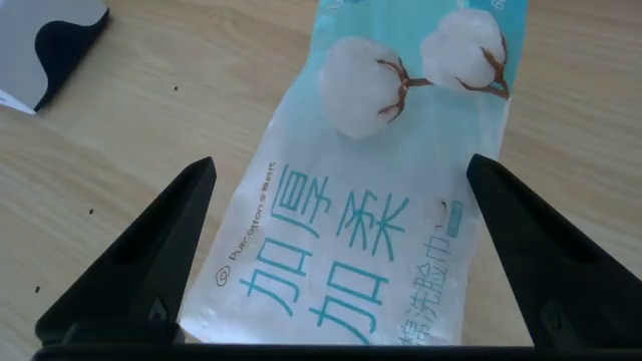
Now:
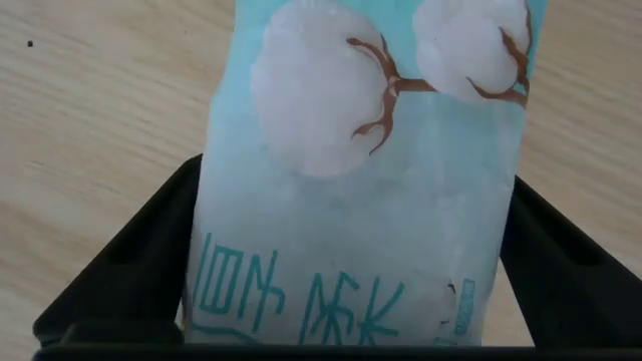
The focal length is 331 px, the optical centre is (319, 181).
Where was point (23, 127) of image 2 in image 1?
[164, 139]
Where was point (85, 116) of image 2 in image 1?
[202, 132]
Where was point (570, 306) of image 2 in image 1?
on the gripper
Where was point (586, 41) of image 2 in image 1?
[586, 68]
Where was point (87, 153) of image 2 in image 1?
[201, 156]
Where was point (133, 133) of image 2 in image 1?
[232, 142]
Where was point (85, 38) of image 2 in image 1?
[208, 83]
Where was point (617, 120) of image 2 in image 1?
[624, 129]
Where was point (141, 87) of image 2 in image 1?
[240, 112]
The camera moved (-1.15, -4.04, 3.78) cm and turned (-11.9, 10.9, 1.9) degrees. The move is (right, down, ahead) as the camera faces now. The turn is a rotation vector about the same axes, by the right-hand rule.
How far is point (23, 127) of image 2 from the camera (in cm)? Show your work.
Same point in image 1: (164, 139)
Lens distortion: small
Corrected for the turn = (164, 139) rotated by (11.9, -10.9, -1.9) degrees = (64, 63)
Parallax in y = 63 − 127 = -64 px
Pixels from centre = 63 − 181 = -118 px
Depth = (focal length × move down − pixels from centre × move ahead) / parallax = (331 × (-4.04) − (-118) × 3.78) / (-64) = (-1337.24 − (-446.04)) / (-64) = -891.2 / (-64) = 13.9 cm
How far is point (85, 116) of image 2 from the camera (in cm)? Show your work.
Same point in image 1: (202, 132)
Lens distortion: small
Corrected for the turn = (202, 132) rotated by (11.9, -10.9, -1.9) degrees = (112, 55)
Parallax in y = 55 − 116 = -61 px
Pixels from centre = 55 − 181 = -126 px
Depth = (focal length × move down − pixels from centre × move ahead) / parallax = (331 × (-4.04) − (-126) × 3.78) / (-61) = (-1337.24 − (-476.28)) / (-61) = -860.96 / (-61) = 14.1 cm
